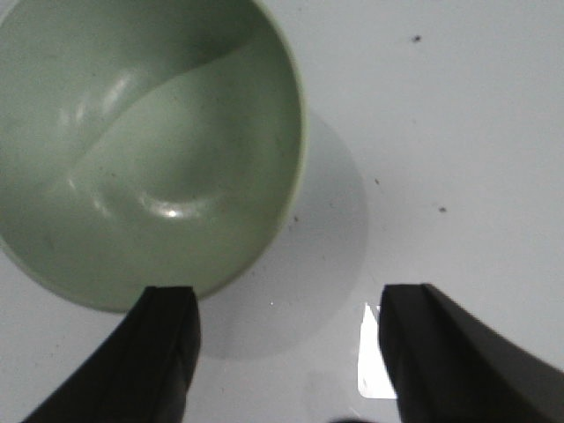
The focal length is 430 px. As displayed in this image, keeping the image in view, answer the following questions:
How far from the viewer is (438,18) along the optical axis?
8.38 inches

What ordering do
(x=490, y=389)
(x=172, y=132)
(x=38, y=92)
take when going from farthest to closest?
(x=172, y=132)
(x=38, y=92)
(x=490, y=389)

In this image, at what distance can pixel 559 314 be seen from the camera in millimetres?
203

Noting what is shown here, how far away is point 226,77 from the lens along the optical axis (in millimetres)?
210

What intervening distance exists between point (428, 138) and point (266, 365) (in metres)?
0.136

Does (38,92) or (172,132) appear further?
(172,132)

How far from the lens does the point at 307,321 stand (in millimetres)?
214

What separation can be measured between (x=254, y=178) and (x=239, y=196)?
0.039 feet

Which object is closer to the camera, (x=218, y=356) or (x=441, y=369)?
(x=441, y=369)

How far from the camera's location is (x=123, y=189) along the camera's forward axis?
0.725 feet

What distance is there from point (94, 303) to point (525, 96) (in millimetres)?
211

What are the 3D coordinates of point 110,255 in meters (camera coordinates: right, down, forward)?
(-0.077, 0.024, 0.199)

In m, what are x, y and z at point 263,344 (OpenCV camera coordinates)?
(-0.008, 0.071, 0.216)

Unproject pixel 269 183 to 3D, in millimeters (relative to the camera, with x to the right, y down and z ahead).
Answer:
(-5, -8, 203)

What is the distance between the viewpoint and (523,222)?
8.10 inches

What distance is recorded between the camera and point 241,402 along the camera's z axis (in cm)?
21.6

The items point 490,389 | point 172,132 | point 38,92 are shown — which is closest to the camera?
point 490,389

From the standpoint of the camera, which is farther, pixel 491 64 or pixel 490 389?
pixel 491 64

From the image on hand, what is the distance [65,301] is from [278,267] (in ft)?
0.366

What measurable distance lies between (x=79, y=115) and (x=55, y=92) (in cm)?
1.5

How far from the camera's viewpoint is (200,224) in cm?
21.8

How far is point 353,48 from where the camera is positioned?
21.6 cm
